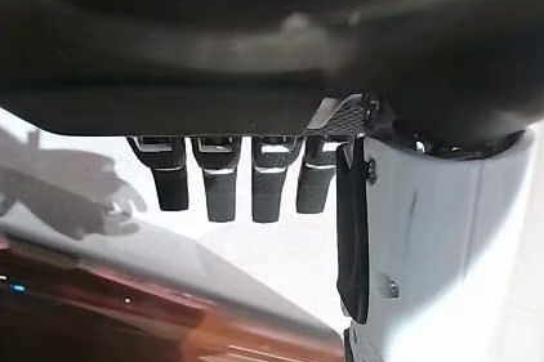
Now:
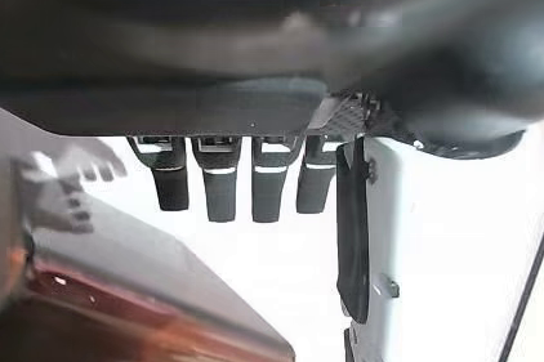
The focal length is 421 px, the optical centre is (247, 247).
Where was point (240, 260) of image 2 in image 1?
[265, 260]
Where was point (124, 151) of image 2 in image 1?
[125, 155]
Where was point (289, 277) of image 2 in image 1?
[320, 273]
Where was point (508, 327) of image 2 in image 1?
out of view
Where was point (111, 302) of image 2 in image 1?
[110, 293]
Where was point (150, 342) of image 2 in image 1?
[166, 341]
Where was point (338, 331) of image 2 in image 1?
hidden
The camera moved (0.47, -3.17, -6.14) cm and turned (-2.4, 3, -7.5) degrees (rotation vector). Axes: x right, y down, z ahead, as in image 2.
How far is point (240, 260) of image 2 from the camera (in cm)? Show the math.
Match in image 1: (265, 260)
Lens distortion: small
Corrected for the turn = (265, 260) rotated by (2.4, -3, 7.5) degrees = (242, 243)
Parallax in y = 243 − 260 = -17 px
Pixels from centre = 243 − 247 = -4 px
Depth = (focal length × move down − pixels from centre × move ahead) ÷ parallax = (421 × (-3.17) − (-4) × (-6.14)) ÷ (-17) = (-1334.57 − 24.56) ÷ (-17) = -1359.13 ÷ (-17) = 79.9 cm
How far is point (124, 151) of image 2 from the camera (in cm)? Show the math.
Match in image 1: (125, 155)
Lens distortion: small
Corrected for the turn = (125, 155) rotated by (2.4, -3, 7.5) degrees = (114, 118)
Parallax in y = 118 − 151 = -33 px
Pixels from centre = 118 − 247 = -129 px
Depth = (focal length × move down − pixels from centre × move ahead) ÷ parallax = (421 × (-3.17) − (-129) × (-6.14)) ÷ (-33) = (-1334.57 − 792.06) ÷ (-33) = -2126.63 ÷ (-33) = 64.4 cm
